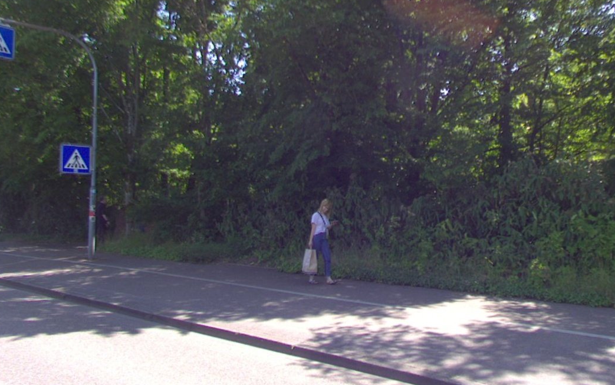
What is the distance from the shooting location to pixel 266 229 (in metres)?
15.7

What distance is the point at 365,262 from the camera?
1219 cm

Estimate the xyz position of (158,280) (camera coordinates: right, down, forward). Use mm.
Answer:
(-3145, 1835, 12936)

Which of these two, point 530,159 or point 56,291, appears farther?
point 530,159

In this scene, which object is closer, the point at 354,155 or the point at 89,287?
the point at 89,287

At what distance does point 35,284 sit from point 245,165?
6327mm

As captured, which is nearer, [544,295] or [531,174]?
[544,295]

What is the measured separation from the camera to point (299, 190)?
49.3 feet

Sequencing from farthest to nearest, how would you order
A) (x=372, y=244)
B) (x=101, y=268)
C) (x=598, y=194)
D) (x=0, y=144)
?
1. (x=0, y=144)
2. (x=101, y=268)
3. (x=372, y=244)
4. (x=598, y=194)

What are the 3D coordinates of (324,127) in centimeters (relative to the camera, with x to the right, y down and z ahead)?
(42, -148, 1393)

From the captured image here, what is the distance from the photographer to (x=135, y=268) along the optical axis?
1539 cm

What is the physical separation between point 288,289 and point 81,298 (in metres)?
3.58

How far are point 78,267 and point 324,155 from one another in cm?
777

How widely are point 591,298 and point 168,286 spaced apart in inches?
307

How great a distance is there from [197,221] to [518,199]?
1042 centimetres

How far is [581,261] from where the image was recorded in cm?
958

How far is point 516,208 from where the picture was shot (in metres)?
10.9

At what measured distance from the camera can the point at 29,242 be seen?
2505 cm

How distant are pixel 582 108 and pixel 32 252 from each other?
1965 cm

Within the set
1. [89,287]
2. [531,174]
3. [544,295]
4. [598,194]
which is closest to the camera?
[544,295]

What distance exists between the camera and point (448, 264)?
35.7 feet

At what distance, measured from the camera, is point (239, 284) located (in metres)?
11.8

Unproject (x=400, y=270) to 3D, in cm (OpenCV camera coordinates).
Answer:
(183, 149, 1136)
